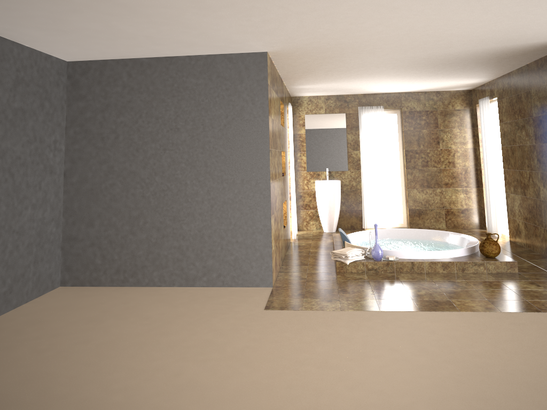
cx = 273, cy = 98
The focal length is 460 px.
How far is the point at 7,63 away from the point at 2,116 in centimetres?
50

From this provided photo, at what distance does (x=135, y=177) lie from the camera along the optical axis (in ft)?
16.7

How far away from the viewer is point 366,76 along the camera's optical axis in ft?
22.4

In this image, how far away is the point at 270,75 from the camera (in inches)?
208

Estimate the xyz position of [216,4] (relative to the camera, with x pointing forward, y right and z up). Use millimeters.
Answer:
(3507, -436, 721)

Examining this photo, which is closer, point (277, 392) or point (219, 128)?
point (277, 392)

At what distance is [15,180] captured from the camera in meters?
4.36

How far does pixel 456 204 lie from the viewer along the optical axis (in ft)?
27.3

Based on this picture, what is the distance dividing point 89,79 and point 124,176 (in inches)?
46.8

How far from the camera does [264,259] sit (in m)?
4.83

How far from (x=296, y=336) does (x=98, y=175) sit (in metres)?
2.86

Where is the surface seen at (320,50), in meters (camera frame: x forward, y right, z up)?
(5.11, 0.52, 0.54)

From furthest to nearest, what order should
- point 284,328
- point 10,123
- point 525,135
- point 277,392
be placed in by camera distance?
1. point 525,135
2. point 10,123
3. point 284,328
4. point 277,392

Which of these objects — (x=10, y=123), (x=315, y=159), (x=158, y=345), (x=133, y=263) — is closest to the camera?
(x=158, y=345)

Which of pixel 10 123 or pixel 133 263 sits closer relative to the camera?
pixel 10 123

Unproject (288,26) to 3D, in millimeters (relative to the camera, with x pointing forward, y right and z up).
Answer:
(4150, 132, 652)

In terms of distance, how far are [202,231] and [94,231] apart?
3.98 feet

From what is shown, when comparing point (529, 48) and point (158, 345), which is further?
point (529, 48)

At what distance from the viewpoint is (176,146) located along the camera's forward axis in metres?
5.08

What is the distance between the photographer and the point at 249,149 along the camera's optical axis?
4.99 m

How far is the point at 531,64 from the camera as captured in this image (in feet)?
19.9

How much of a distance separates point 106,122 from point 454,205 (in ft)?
20.5

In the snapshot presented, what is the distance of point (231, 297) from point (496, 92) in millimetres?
5265
